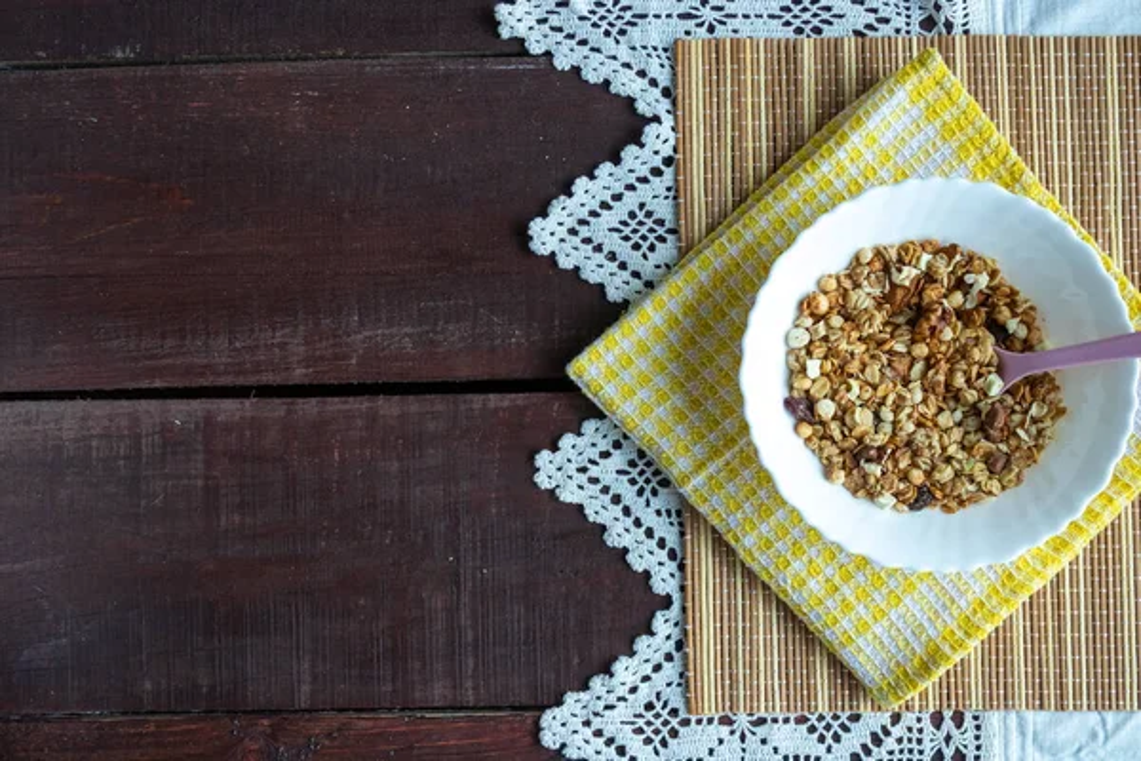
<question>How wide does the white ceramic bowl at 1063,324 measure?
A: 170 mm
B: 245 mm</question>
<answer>A</answer>
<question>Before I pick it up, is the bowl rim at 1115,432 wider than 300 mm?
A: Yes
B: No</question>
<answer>B</answer>
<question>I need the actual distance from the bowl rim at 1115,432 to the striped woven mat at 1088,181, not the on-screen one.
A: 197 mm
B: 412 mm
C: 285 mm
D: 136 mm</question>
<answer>D</answer>
